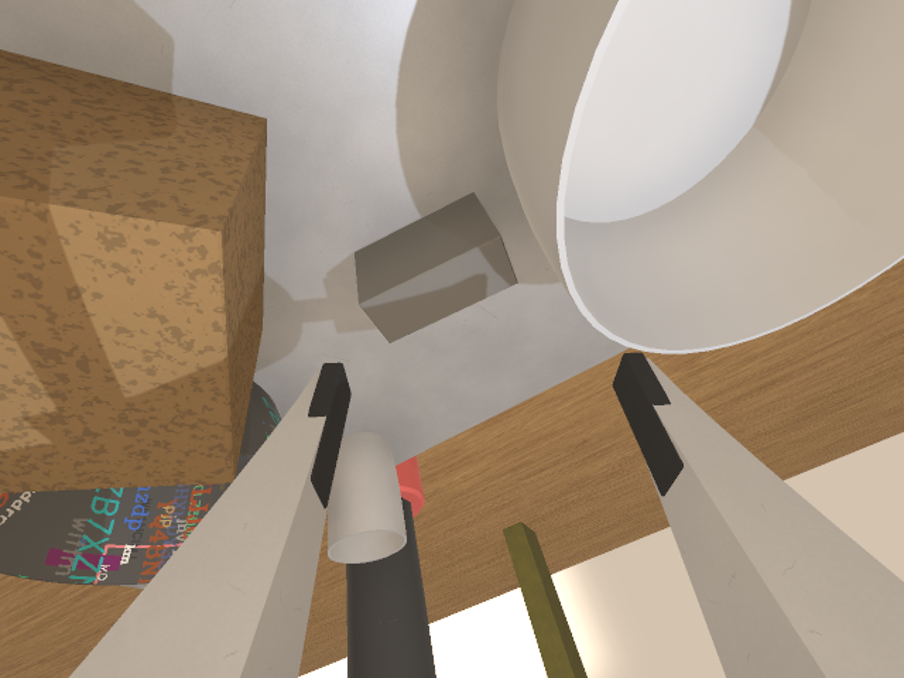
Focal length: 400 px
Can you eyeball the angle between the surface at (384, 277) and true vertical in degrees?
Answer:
0
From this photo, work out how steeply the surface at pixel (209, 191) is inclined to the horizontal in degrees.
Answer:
90
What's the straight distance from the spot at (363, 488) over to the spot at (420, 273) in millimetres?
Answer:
181
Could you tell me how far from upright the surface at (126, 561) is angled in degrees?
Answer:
14
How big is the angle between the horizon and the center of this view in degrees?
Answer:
45
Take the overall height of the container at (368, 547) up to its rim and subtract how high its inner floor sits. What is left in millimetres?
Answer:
77
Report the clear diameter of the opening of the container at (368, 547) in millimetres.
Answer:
51
